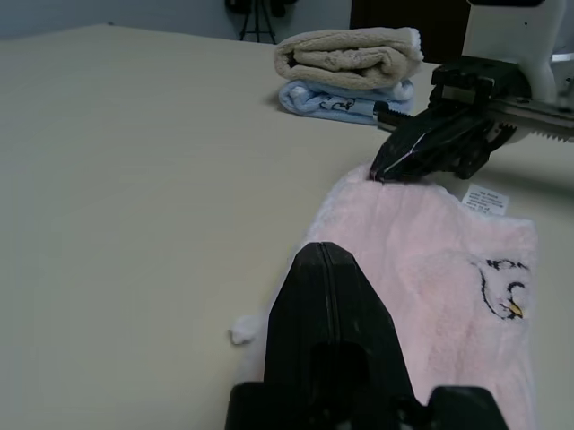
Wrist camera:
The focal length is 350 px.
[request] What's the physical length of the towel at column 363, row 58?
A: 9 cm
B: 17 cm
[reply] B
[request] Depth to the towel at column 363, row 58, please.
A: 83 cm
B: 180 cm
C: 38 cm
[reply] C
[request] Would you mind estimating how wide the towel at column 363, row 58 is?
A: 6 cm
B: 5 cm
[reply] A
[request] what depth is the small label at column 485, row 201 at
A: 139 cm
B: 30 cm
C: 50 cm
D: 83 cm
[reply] B
